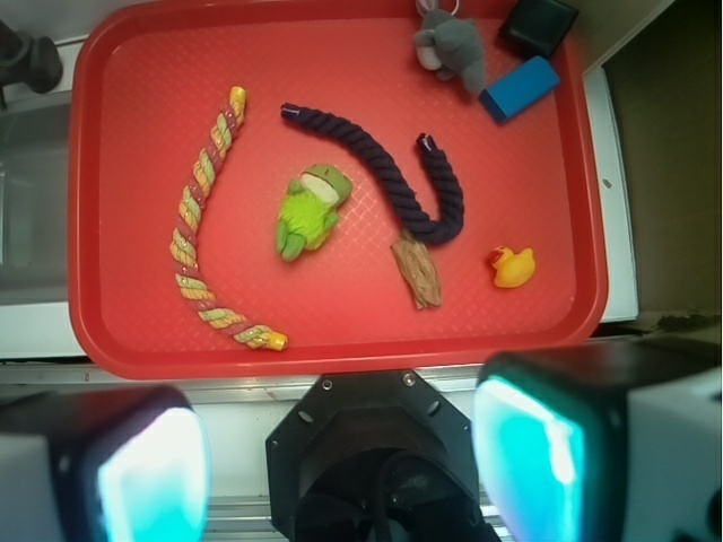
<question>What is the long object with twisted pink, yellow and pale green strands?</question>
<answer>It is a piece of colourful twisted rope.</answer>
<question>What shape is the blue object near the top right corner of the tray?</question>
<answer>A rectangular block</answer>
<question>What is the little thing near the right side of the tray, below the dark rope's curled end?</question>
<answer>It is a small yellow toy duck with a red beak.</answer>
<question>So is the green animal at column 311, row 211 further from the camera than 13 centimeters, would you say? Reply YES or NO.</question>
<answer>YES</answer>
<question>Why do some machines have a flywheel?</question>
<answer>A flywheel stores rotational energy and helps keep the machine's speed steady.</answer>
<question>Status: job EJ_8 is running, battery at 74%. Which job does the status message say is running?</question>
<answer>EJ_8</answer>
<question>What's the distance to the red tray at column 136, row 136 from the camera position?</question>
<answer>28.8 centimeters</answer>
<question>I'm wondering how far the green animal at column 311, row 211 is from the red tray at column 136, row 136.</question>
<answer>16.3 centimeters</answer>
